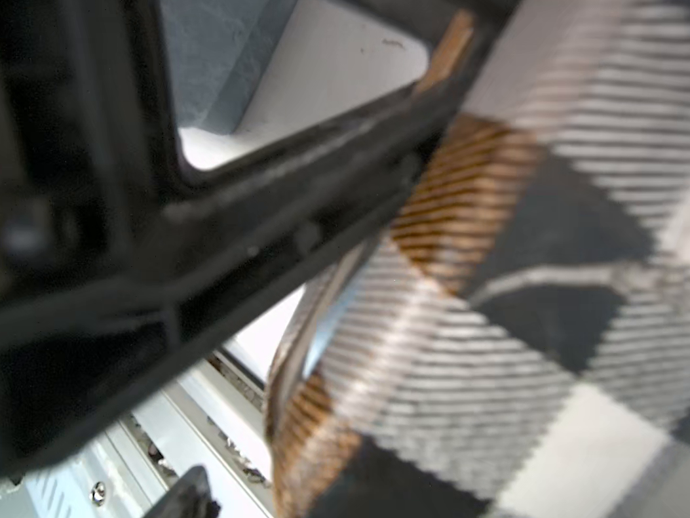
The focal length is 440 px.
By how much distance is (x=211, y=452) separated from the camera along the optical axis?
0.177 m

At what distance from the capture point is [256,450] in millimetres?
161

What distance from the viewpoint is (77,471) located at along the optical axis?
0.787ft

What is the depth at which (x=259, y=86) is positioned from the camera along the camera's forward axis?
0.185 meters
